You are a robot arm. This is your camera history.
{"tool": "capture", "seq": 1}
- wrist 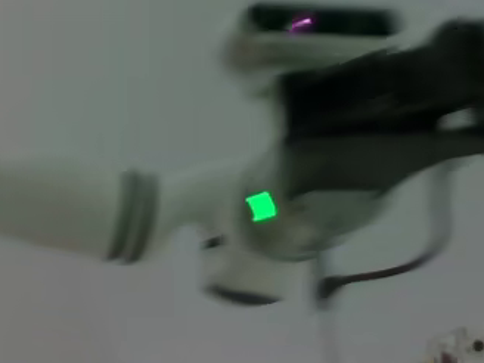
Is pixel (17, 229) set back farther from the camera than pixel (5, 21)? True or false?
false
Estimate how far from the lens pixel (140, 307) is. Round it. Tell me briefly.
Looks like 0.83 meters.
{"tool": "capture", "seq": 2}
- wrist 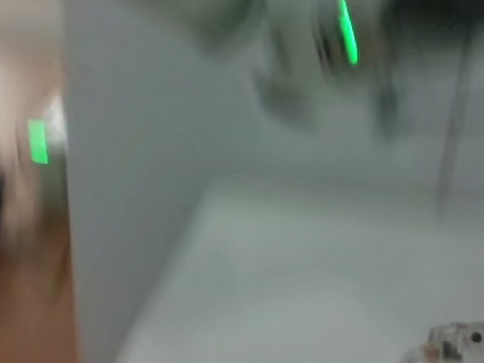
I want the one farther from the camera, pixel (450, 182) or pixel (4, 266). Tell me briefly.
Pixel (4, 266) is further away.
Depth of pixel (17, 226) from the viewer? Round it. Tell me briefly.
Estimated at 2.02 meters.
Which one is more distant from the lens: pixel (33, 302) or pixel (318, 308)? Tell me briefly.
It would be pixel (33, 302).
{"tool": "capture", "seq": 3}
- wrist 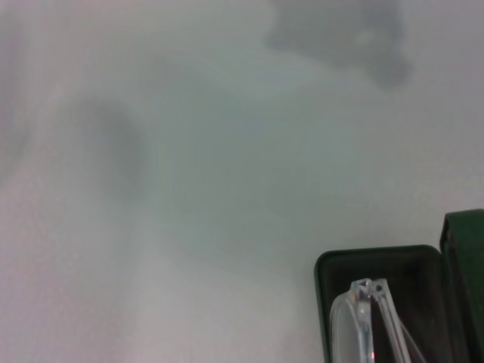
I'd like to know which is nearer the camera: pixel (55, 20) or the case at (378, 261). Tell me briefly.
The case at (378, 261) is nearer the lens.
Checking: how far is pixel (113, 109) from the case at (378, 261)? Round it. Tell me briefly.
0.18 meters
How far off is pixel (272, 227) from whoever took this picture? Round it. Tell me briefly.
0.26 meters or so.
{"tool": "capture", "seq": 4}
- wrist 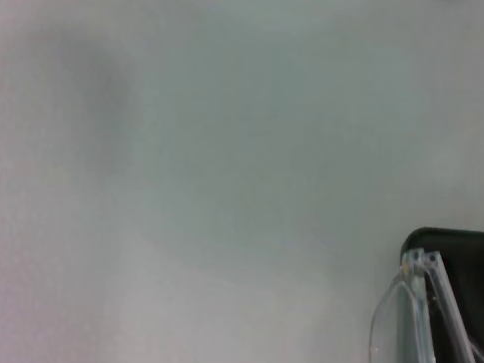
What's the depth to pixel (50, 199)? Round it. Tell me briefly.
Somewhere near 0.26 meters.
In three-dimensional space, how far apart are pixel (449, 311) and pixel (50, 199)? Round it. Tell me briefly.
Just about 0.16 meters.
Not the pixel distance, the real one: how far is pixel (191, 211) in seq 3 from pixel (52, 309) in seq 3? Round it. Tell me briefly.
Around 0.09 meters, point to point.
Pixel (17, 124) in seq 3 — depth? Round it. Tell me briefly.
Somewhere near 0.28 meters.
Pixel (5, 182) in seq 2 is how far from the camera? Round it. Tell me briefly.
Looks like 2.19 meters.
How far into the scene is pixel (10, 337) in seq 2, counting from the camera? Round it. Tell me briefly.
It's roughly 1.66 meters from the lens.
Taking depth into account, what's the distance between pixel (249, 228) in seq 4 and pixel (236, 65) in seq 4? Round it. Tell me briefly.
Approximately 0.07 meters.
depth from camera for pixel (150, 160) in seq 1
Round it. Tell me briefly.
0.82 meters from the camera.
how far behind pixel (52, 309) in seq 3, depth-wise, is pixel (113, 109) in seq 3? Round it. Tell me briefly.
That's about 0.04 meters.
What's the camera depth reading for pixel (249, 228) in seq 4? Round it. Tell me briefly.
I'd estimate 0.25 meters.
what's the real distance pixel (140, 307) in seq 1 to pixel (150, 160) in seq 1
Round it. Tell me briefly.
approx 0.14 meters
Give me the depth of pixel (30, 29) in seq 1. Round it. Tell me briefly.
Around 0.80 meters.
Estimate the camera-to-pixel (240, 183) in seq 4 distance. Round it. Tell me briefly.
0.25 meters.
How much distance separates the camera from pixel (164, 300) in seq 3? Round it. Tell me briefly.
Approximately 0.24 meters.
